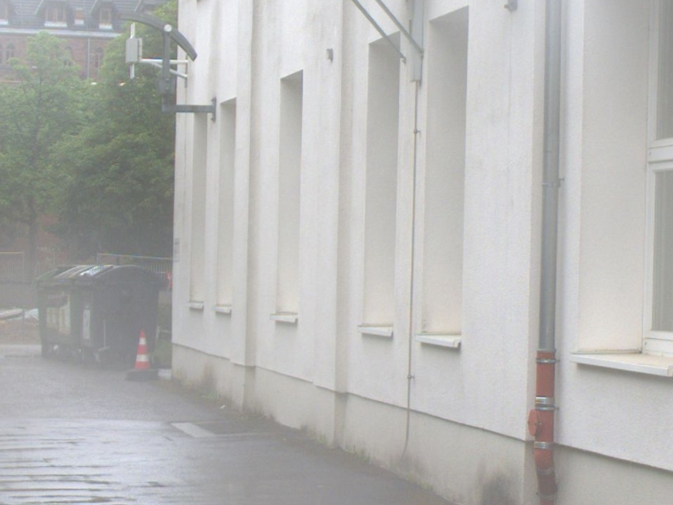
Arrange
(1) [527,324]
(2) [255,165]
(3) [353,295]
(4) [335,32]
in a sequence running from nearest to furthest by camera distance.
1. (1) [527,324]
2. (3) [353,295]
3. (4) [335,32]
4. (2) [255,165]

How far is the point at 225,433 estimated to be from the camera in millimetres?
22302

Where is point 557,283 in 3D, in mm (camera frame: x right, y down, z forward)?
(1344, 186, 14990)

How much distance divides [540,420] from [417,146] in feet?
15.3

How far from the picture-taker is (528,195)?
15.4 metres

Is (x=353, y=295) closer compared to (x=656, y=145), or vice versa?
(x=656, y=145)

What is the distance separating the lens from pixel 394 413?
62.7ft

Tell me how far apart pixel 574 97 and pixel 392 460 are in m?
5.10

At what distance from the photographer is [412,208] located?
19.7 meters

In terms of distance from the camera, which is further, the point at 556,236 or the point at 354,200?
the point at 354,200

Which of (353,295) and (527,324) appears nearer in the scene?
(527,324)

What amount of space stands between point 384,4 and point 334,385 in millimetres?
3365

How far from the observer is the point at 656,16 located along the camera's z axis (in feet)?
47.5

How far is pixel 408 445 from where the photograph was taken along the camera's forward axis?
18.6m

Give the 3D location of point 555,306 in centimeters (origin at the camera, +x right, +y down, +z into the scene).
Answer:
(134, 33, 1500)

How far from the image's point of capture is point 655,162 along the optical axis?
47.6ft

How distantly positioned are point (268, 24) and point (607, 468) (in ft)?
36.6

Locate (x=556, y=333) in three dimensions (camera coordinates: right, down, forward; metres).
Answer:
(1.34, 0.49, 14.96)

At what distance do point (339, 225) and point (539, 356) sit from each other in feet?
19.7

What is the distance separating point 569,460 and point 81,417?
9.83 metres

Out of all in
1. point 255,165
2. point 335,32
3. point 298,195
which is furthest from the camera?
point 255,165

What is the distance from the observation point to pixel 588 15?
14.6 meters

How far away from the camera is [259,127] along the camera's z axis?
27265 millimetres
